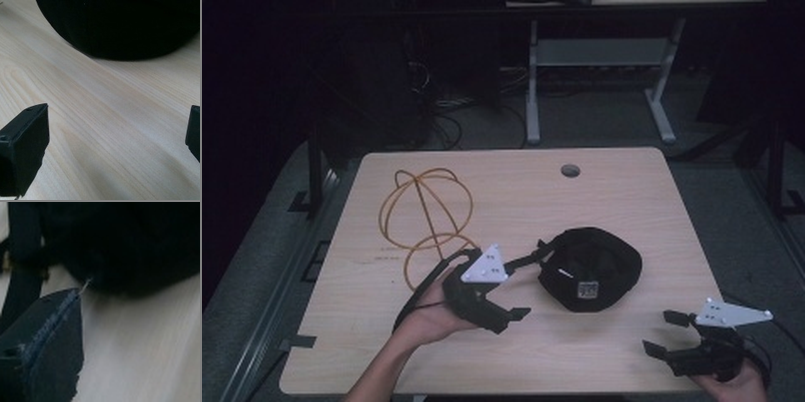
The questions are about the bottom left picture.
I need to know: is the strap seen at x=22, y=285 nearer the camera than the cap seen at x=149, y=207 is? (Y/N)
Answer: N
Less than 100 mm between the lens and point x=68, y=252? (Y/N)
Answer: N
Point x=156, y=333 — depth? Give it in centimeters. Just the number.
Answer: 23
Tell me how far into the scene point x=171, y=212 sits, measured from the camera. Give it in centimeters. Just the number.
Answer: 16
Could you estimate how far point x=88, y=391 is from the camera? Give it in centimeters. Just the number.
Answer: 22
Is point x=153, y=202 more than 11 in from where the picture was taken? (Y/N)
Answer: N
